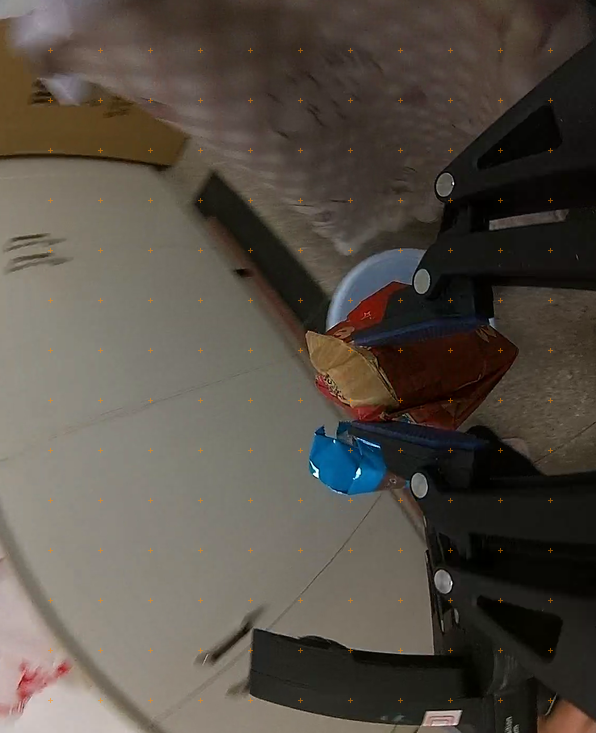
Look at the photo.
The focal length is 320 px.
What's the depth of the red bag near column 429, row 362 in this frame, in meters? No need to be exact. about 0.13m
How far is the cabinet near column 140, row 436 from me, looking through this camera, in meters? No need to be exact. about 0.41m
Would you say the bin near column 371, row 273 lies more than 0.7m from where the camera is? no
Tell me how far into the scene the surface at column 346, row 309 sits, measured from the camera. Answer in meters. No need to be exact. about 0.51m
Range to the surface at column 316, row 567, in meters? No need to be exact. about 0.45m
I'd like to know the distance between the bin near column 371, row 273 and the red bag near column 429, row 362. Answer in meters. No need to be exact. about 0.39m
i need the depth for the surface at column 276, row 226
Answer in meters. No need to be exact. about 0.81m
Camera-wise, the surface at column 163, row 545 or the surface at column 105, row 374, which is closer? the surface at column 163, row 545
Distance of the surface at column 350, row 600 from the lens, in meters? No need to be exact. about 0.45m
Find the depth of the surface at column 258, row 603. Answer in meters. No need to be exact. about 0.36m
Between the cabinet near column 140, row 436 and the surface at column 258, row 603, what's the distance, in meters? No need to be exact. about 0.29m
